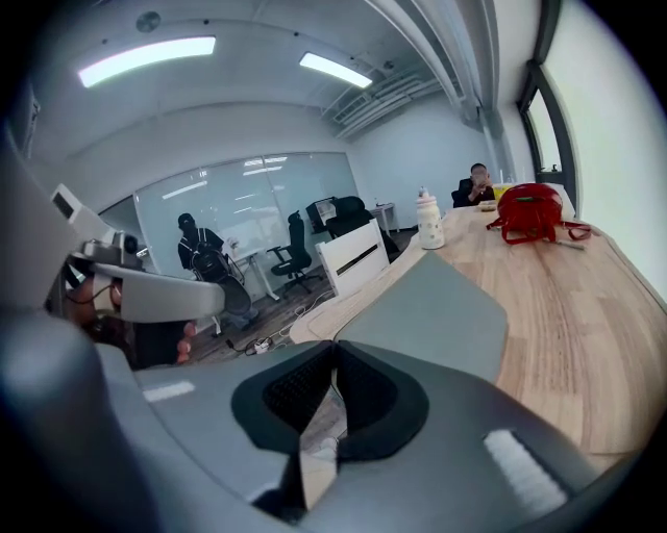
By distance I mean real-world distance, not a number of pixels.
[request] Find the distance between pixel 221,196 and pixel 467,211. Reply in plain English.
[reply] Going straight from pixel 221,196 to pixel 467,211 covers 2.99 m.
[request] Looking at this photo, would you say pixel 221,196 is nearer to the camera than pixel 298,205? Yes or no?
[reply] Yes
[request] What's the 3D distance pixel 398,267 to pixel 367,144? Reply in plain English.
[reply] The direct distance between pixel 398,267 and pixel 367,144 works out to 3.99 m.
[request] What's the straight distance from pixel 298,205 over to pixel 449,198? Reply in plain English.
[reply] The estimated distance from pixel 449,198 to pixel 298,205 is 2.91 m.
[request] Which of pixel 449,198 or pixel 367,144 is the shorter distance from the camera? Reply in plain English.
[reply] Depth-wise, of pixel 449,198 and pixel 367,144, the nearer is pixel 449,198.
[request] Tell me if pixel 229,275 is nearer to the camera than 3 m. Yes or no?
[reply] Yes
